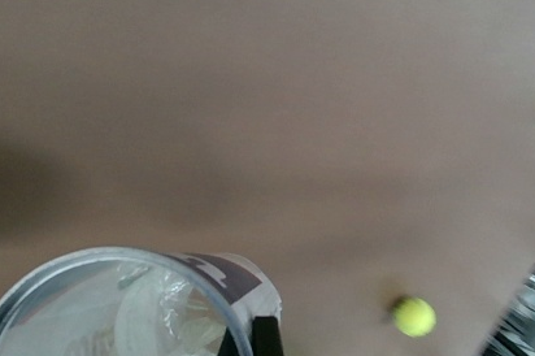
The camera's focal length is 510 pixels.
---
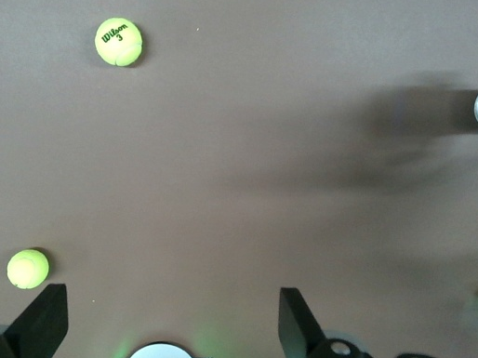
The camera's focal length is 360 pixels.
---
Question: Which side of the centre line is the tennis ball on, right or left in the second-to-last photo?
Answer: right

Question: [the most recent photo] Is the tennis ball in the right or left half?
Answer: left

